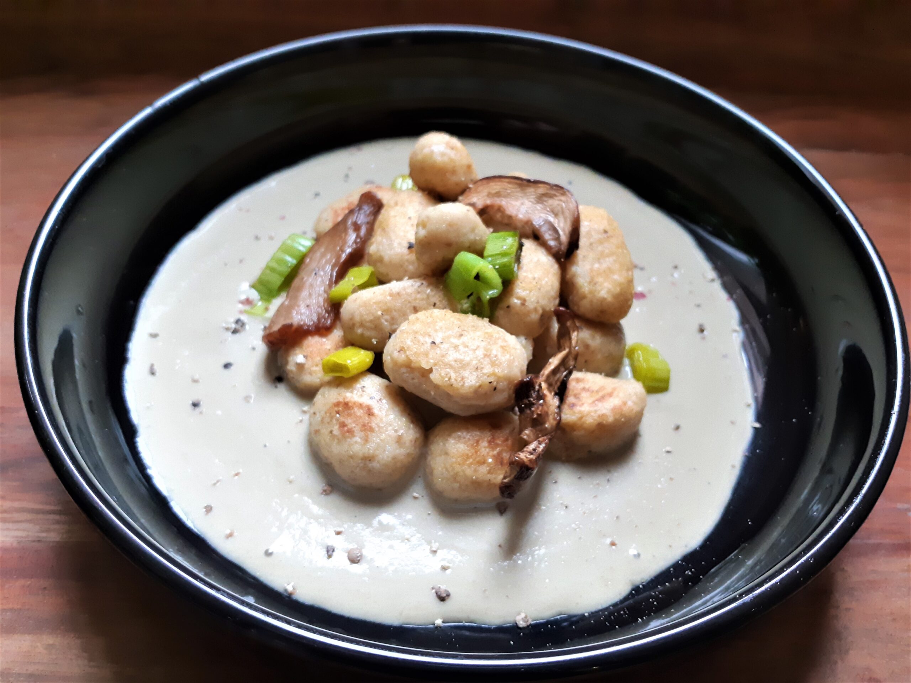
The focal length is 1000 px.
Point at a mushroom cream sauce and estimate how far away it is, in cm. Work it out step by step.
Pixel: (406, 530)
Edge pixels: (128, 389), (739, 462)
Size in the image = √((739 - 128)² + (462 - 389)²) = 615 px
Real size ≈ 14.4 cm
Depth = focal length · real size / size in the image = 1000 · 14.4 / 615 = 23.4 cm
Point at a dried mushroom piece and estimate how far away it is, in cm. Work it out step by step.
Pixel: (542, 404)
Edge pixels: (509, 497), (571, 313)
Size in the image = √((571 - 509)² + (497 - 313)²) = 194 px
Real size ≈ 4.2 cm
Depth = focal length · real size / size in the image = 1000 · 4.2 / 194 = 21.6 cm
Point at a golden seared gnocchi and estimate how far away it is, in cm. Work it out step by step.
Pixel: (456, 361)
Edge pixels: (386, 345), (521, 378)
Size in the image = √((521 - 386)² + (378 - 345)²) = 139 px
Real size ≈ 3.1 cm
Depth = focal length · real size / size in the image = 1000 · 3.1 / 139 = 22.3 cm
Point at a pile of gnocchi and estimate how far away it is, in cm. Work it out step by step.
Pixel: (457, 348)
Edge pixels: (337, 474), (578, 206)
Size in the image = √((578 - 337)² + (474 - 206)²) = 360 px
Real size ≈ 8.4 cm
Depth = focal length · real size / size in the image = 1000 · 8.4 / 360 = 23.3 cm
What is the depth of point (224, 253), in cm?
26.8
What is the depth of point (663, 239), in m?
0.279
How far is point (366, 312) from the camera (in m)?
0.233
